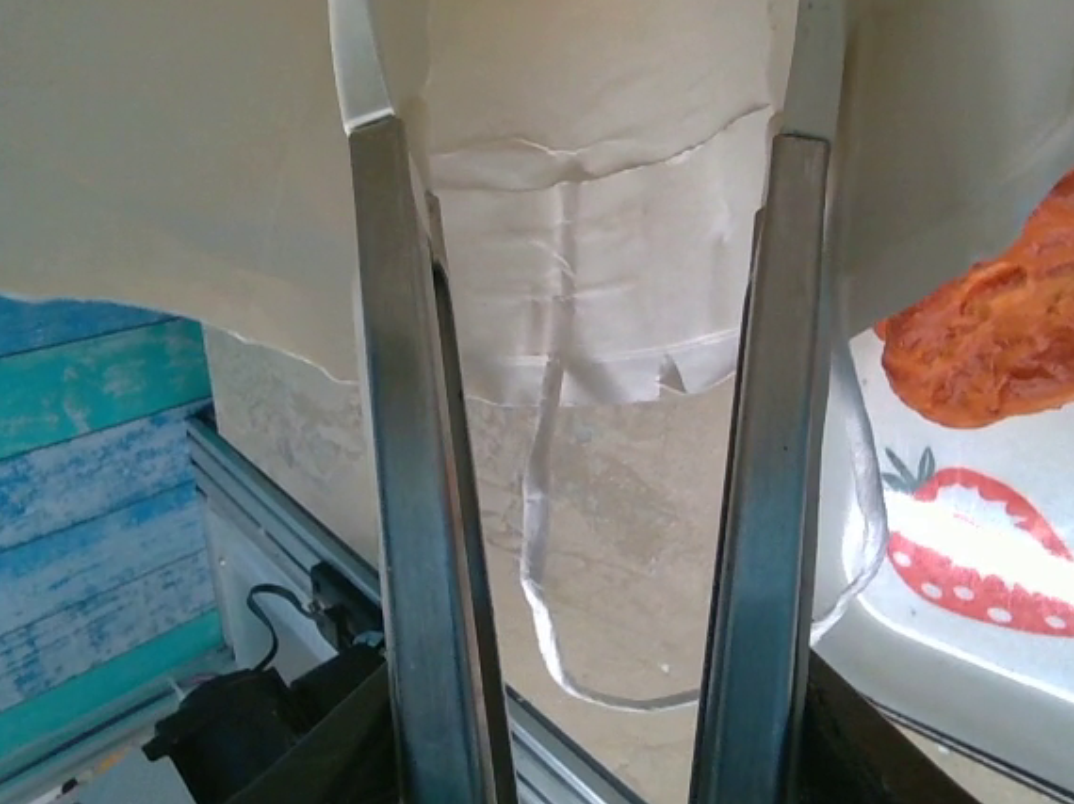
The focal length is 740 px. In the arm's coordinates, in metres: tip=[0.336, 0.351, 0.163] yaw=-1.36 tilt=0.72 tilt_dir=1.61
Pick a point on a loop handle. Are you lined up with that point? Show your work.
Loop handle: at (539, 543)
Where the gripper would land if lowered vertically: (603, 674)
Offset right in the image: about -0.169 m
Offset up in the image: about -0.111 m (as if seen from straight overhead; perspective puts the point's pixel above the landing spot)
Image right, in the arm's axes = (cos(yaw), sin(yaw)) = (cos(-1.36), sin(-1.36)) = (0.209, -0.978)
Image up, in the arm's axes = (-sin(yaw), cos(yaw)) = (0.978, 0.209)
Move = offset right * image right + offset up * image up = -0.169 * (0.209, -0.978) + (-0.111) * (0.978, 0.209) = (-0.144, 0.142) m
Target = tip + move = (0.336, 0.351) + (-0.144, 0.142) = (0.192, 0.493) m
Length of the move = sqrt((-0.144)^2 + 0.142^2) = 0.202 m
Lined up (within 0.02 m)? 0.202 >= 0.02, so no
